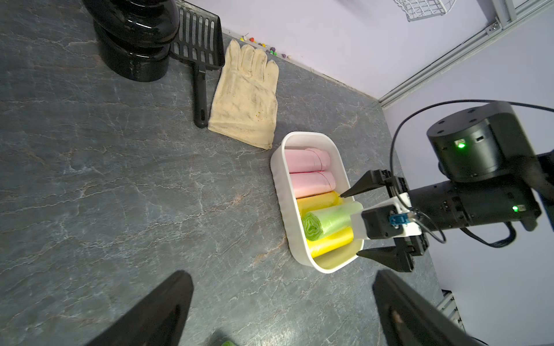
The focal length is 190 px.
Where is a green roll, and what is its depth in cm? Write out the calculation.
Location: (324, 221)
Edge pixels: (329, 207), (337, 231)
Span in the image = √((337 - 329)² + (231 - 207)²) = 25 px
Real span ≈ 4.4 cm
Distance from the camera = focal length · real span / span in the image = 190 · 4.4 / 25 = 33.4 cm
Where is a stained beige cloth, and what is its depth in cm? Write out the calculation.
Location: (243, 116)
Edge pixels: (217, 85), (277, 102)
Span in the image = √((277 - 217)² + (102 - 85)²) = 62 px
Real span ≈ 13.7 cm
Distance from the camera = focal length · real span / span in the image = 190 · 13.7 / 62 = 42.0 cm
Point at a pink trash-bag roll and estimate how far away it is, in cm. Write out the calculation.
Location: (314, 183)
Edge pixels: (311, 172), (315, 194)
Span in the image = √((315 - 311)² + (194 - 172)²) = 22 px
Real span ≈ 4.4 cm
Distance from the camera = focal length · real span / span in the image = 190 · 4.4 / 22 = 38.0 cm
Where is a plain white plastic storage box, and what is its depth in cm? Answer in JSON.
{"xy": [329, 262], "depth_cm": 35.7}
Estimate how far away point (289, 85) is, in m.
0.520
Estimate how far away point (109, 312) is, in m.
0.217
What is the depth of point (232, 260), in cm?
30.6
